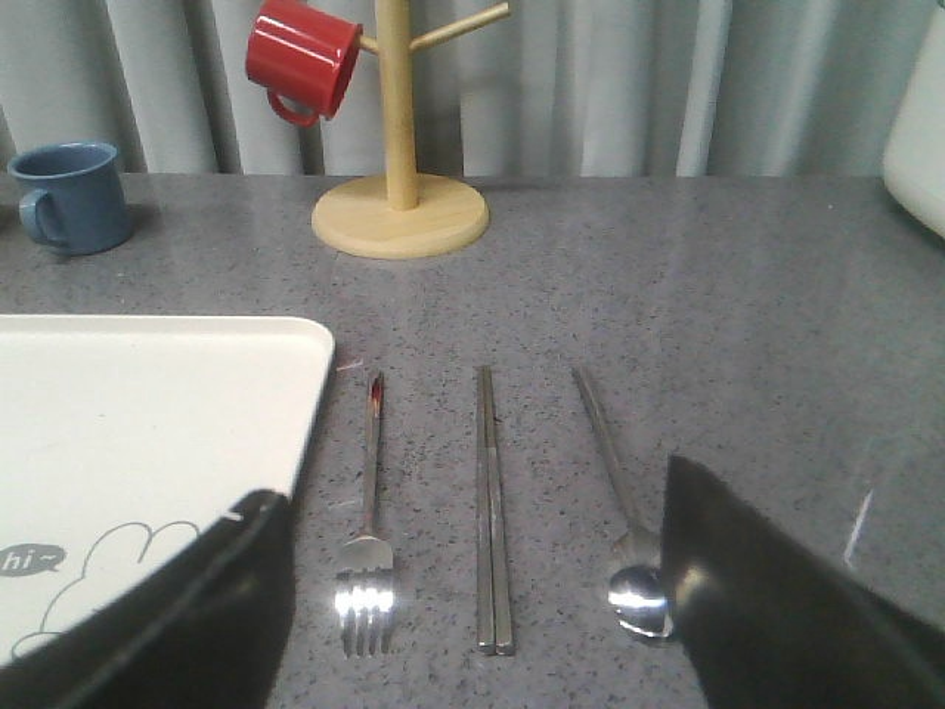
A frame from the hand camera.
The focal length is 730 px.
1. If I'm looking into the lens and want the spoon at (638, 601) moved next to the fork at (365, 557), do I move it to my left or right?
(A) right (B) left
(A)
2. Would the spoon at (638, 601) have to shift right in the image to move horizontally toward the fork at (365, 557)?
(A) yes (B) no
(B)
